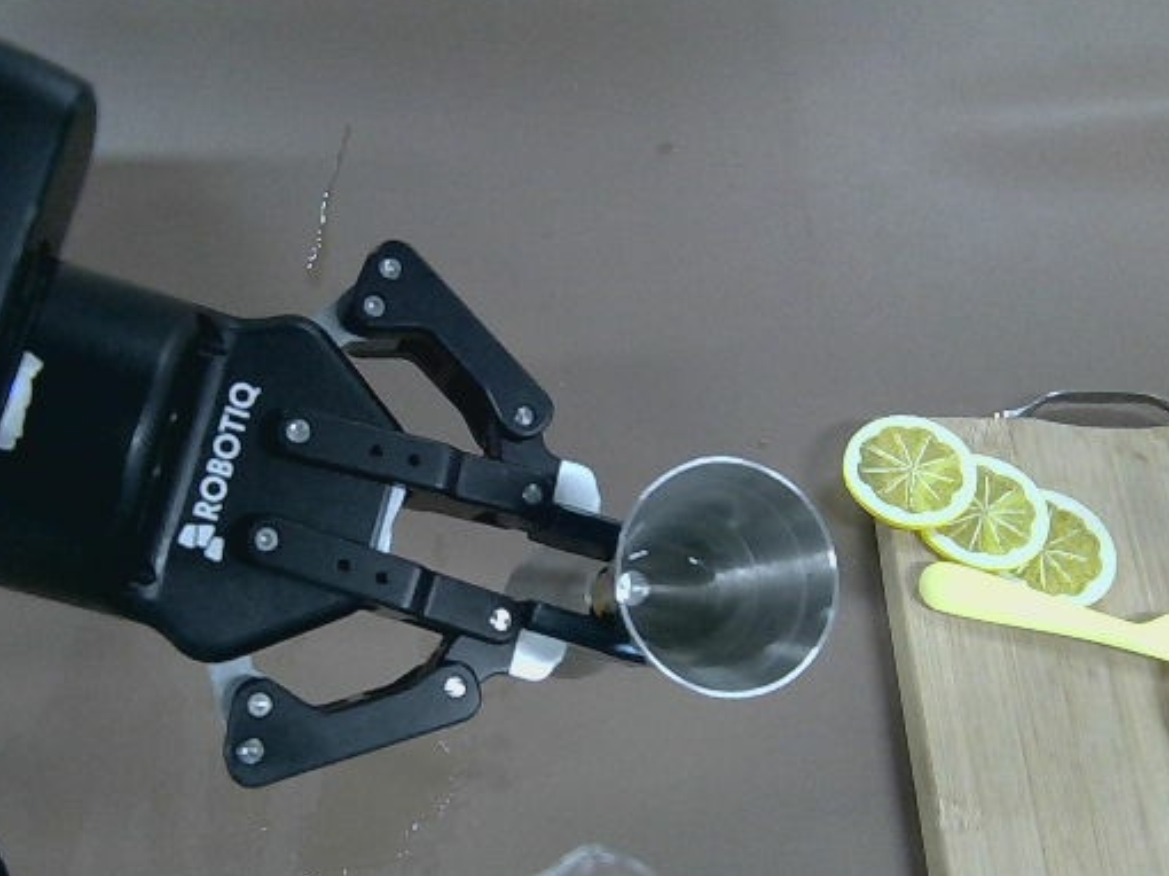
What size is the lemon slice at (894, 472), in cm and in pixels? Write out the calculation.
Physical span ≈ 5.7 cm
Edge pixels: (844, 472), (973, 472)
Apparent span = 973 - 844 = 129 px
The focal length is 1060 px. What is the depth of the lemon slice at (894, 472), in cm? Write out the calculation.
Depth = focal length * physical span / apparent span = 1060 * 5.7 / 129 = 46.8 cm
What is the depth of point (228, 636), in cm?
23.8
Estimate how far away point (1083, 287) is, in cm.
55.5
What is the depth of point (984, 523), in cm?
47.3
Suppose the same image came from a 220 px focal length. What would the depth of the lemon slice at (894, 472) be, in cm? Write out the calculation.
Depth = focal length * physical span / apparent span = 220 * 5.7 / 129 = 9.7 cm
